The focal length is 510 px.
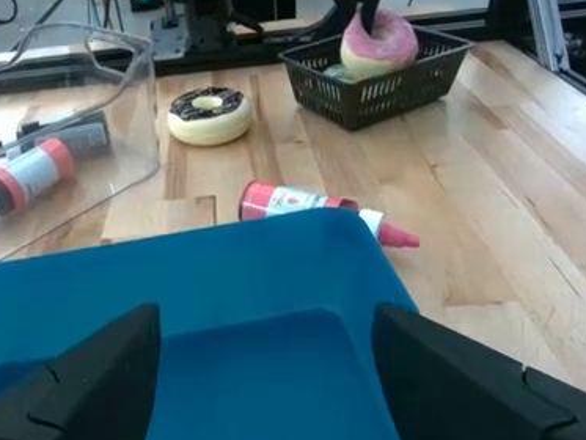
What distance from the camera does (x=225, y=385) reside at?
0.266 m

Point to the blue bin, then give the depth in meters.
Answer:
(234, 299), 0.292 meters

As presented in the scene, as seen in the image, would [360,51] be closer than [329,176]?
No

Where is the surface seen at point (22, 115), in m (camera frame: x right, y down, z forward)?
(-0.314, -0.122, 0.556)

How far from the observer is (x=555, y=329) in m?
0.299

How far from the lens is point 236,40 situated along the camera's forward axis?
0.655 meters

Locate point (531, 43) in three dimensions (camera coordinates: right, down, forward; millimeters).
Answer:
(271, -203, 630)

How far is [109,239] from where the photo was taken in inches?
14.50

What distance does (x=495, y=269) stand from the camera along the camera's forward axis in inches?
13.30

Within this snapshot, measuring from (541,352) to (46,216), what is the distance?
33.9 centimetres

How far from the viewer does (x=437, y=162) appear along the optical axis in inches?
17.45

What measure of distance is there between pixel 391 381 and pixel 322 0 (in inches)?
36.23

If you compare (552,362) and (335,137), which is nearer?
(552,362)

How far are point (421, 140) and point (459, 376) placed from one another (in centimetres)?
41.6

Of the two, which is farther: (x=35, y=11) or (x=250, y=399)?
(x=35, y=11)

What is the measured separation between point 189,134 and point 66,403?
1.398 feet

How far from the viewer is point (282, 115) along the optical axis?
1.727ft

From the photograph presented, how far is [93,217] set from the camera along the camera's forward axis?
39.1 centimetres
